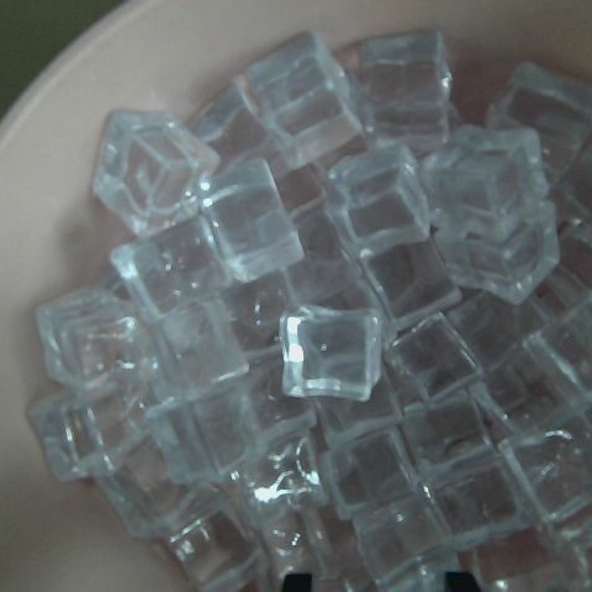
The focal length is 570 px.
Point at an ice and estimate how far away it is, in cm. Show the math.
Position in the image: (156, 165)
Opposite edges: (113, 211), (184, 127)
Apparent size = √((184 - 113)² + (211 - 127)²) = 110 px
True size ≈ 2.8 cm
Depth = focal length × true size / apparent size = 570 × 2.8 / 110 = 14.5 cm
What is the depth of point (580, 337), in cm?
14.5
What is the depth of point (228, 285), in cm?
15.3
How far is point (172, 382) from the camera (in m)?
0.15
